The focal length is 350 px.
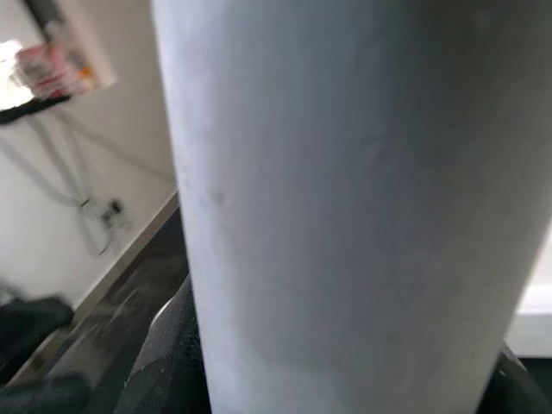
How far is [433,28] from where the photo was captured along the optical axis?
0.123 feet

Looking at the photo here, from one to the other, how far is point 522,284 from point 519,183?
0.022m

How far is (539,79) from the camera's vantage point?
0.041 m

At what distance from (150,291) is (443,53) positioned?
36.3cm

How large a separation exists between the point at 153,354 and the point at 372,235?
47mm

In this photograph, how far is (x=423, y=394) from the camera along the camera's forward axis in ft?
0.194

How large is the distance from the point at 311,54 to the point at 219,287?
3.7cm

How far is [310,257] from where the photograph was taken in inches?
1.89

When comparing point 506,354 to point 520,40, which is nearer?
point 520,40

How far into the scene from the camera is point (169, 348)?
65 mm

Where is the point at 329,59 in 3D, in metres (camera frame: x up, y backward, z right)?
(0.016, -0.039, 0.006)

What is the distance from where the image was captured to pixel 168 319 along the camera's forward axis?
72 millimetres

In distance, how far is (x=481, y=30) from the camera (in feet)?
0.123

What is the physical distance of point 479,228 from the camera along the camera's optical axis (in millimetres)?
47

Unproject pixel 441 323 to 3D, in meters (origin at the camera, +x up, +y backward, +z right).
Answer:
(-0.018, -0.052, 0.025)

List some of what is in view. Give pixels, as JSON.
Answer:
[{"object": "blurry pale wall", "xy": [78, 198]}]

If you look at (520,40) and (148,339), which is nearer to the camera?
(520,40)
